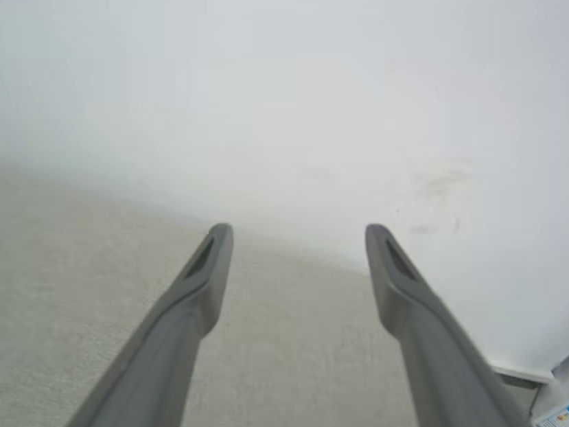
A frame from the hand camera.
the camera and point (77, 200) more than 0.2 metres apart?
yes

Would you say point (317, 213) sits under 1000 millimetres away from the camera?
yes

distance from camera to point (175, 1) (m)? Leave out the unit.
0.432

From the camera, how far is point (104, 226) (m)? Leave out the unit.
0.398

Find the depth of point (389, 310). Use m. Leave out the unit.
0.085

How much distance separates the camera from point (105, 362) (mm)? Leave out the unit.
271

